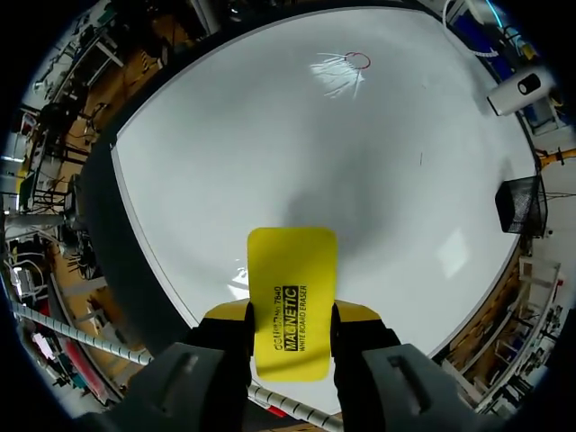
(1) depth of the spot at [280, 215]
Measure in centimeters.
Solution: About 18.2 cm.
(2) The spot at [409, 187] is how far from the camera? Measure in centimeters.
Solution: Close to 17.7 cm.
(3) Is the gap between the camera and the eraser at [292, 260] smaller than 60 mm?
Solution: No.
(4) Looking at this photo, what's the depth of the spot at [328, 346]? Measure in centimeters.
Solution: Looks like 8.8 cm.
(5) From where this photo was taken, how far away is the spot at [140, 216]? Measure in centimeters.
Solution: 18.8 cm.
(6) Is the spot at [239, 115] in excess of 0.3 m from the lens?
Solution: No.
